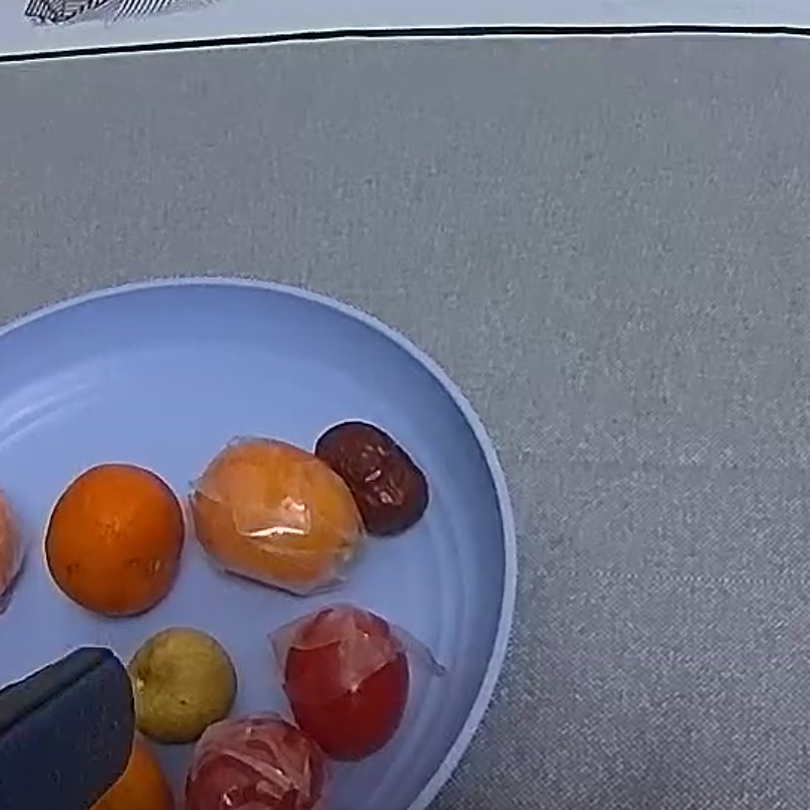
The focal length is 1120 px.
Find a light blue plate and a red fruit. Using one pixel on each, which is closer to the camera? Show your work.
Light blue plate: at (152, 376), depth ≈ 31.1 cm
Red fruit: at (343, 658), depth ≈ 23.1 cm
Compare the depths: 23.1 < 31.1
Answer: red fruit
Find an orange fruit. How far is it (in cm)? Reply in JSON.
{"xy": [112, 545], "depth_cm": 25.0}
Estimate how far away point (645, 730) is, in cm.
24.2
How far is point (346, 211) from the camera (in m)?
0.366
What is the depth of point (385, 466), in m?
0.271
